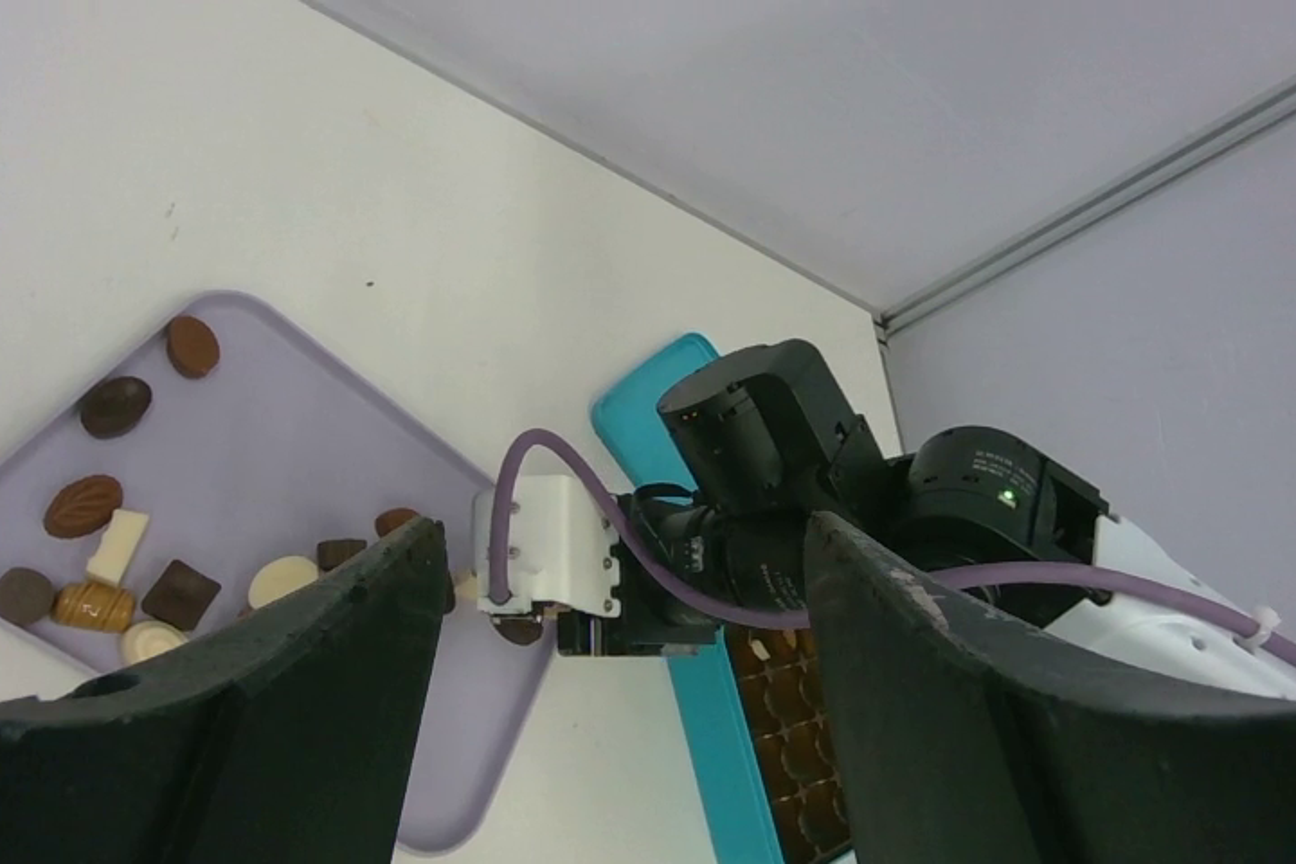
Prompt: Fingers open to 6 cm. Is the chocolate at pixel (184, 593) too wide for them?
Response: nope

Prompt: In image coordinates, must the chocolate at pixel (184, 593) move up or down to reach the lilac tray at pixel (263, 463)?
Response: up

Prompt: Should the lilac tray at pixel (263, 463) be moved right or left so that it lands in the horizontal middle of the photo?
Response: right

